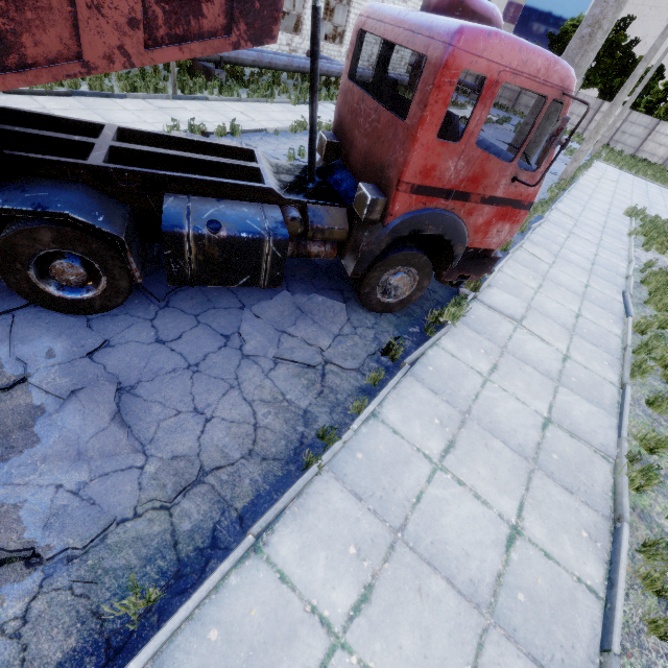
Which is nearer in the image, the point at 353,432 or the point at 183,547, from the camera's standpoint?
the point at 183,547

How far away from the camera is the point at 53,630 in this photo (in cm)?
235

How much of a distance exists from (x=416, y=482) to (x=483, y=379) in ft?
7.57

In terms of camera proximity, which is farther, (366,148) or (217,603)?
(366,148)

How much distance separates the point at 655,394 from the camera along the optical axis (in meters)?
5.71

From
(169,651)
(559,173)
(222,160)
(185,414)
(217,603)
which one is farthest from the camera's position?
(559,173)

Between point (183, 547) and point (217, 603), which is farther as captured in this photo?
point (183, 547)

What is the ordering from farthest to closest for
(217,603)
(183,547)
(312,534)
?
(312,534), (183,547), (217,603)

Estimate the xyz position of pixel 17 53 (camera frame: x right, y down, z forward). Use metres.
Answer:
(-2.27, -2.01, 2.39)

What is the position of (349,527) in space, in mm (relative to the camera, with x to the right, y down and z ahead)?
(150, 1913, 3301)

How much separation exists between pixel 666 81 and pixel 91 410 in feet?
190

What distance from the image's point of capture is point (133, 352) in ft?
13.4

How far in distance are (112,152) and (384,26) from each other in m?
3.80

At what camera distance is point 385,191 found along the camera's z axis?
171 inches

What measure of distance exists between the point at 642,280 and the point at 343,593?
12.2 metres

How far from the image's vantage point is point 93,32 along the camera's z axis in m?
2.40

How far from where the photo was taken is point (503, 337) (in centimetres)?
629

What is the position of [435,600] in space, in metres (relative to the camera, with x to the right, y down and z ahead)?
(0.93, 2.43, 3.04)

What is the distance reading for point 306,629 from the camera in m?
2.69

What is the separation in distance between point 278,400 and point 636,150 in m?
51.6

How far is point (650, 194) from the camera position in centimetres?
2252

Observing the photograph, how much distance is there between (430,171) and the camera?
402 cm

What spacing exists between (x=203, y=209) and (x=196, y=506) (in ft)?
10.5
